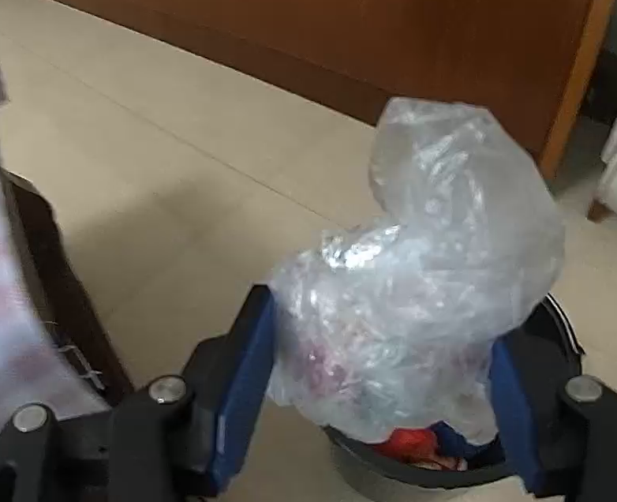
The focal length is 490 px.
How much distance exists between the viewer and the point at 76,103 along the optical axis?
107.8 cm

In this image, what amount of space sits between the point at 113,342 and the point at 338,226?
1.351 feet

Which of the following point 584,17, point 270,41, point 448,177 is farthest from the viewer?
point 270,41

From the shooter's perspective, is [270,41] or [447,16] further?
[270,41]

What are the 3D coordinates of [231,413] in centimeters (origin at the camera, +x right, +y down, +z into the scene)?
(-1.4, 2.8, 8.0)

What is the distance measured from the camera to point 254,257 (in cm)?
76.9

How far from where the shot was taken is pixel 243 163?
921 millimetres

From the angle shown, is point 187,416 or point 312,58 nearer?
point 187,416

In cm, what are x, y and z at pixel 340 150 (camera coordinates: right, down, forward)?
(6.3, -20.0, 94.7)

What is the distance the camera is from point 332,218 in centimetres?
82.4

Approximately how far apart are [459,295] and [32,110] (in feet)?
4.182

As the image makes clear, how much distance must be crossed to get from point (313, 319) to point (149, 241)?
0.737 meters

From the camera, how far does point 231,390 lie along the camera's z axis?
0.083 meters

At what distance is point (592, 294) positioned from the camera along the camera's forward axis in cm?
70.0

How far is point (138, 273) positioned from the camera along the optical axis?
2.441ft

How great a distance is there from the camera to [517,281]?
0.310ft

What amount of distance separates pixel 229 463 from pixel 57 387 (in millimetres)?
135

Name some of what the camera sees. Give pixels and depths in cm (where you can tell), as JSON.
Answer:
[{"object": "crumpled clear plastic bag", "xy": [427, 268]}, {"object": "black trash bin", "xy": [424, 478], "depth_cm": 31.6}]
